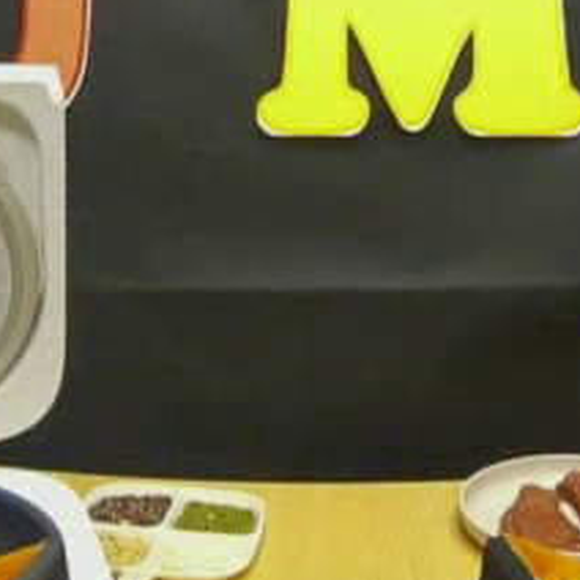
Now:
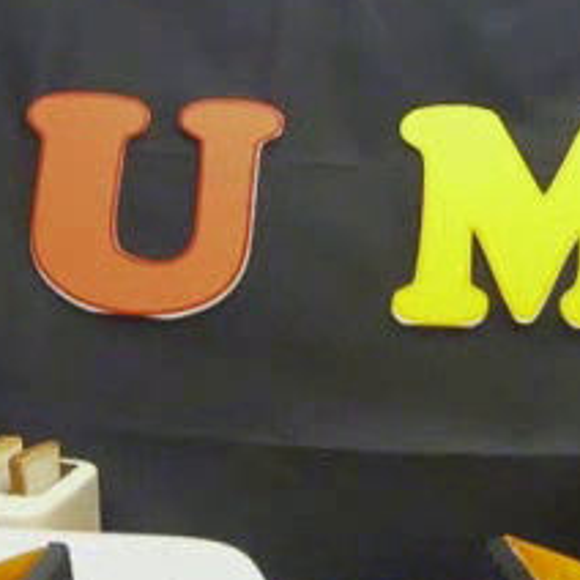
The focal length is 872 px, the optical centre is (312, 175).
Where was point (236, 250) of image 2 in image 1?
[71, 58]
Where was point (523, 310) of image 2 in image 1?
[411, 116]
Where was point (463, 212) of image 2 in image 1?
[336, 2]
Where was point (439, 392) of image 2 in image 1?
[317, 217]
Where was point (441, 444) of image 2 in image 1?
[321, 281]
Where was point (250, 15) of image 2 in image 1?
out of view
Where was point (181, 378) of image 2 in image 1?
hidden
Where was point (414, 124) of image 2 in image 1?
out of view
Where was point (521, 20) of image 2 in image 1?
out of view
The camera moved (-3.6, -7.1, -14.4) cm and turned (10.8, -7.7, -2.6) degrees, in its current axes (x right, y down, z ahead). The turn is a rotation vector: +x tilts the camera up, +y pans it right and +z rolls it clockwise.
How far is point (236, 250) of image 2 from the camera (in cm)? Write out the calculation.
Same point in image 1: (71, 58)
Lens distortion: too large to triangulate
Depth: about 100.6 cm
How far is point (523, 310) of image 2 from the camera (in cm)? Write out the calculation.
Same point in image 1: (411, 116)
Lens distortion: too large to triangulate
Depth: about 97.1 cm
